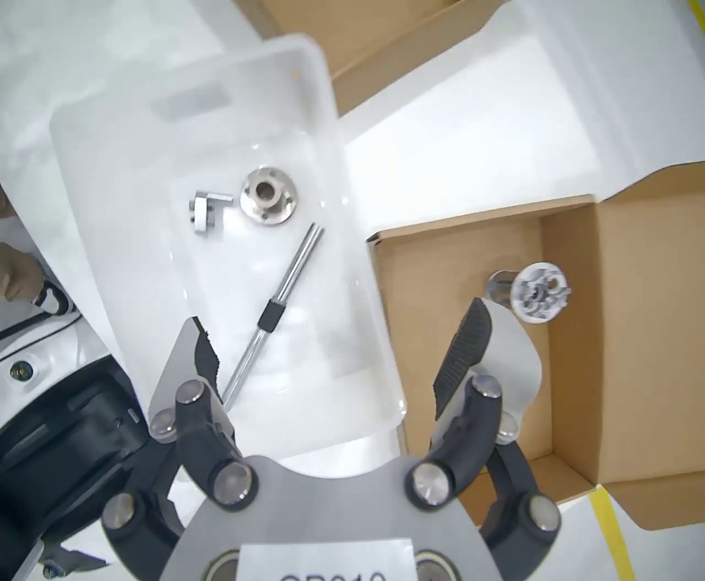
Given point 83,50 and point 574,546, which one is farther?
point 574,546

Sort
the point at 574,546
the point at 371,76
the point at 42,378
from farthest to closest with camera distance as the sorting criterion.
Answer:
the point at 574,546
the point at 42,378
the point at 371,76

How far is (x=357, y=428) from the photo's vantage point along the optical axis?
0.733 ft

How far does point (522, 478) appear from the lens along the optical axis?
70 millimetres

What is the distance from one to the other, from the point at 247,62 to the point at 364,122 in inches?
5.56

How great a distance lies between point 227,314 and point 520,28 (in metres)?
0.483

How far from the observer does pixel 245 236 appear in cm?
28.2

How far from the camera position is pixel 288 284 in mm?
283

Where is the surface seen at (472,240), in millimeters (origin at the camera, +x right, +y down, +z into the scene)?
(149, -57, 294)

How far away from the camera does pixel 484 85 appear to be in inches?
11.19

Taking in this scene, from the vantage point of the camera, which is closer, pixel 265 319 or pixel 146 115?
pixel 146 115

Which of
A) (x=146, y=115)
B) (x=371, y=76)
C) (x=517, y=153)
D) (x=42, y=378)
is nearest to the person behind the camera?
(x=146, y=115)

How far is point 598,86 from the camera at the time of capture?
295 mm

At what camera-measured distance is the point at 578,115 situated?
296 mm

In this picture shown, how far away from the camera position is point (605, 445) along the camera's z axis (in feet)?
0.858

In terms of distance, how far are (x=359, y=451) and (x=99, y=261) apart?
320 millimetres

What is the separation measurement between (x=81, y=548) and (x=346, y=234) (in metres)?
0.887

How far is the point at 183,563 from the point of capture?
0.047 meters

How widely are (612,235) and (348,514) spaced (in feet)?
1.052

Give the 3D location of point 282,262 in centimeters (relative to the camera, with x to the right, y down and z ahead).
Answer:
(-6.3, -3.0, 28.7)

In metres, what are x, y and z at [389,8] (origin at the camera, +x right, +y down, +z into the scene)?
(0.056, -0.317, 0.271)

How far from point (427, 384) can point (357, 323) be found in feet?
0.365
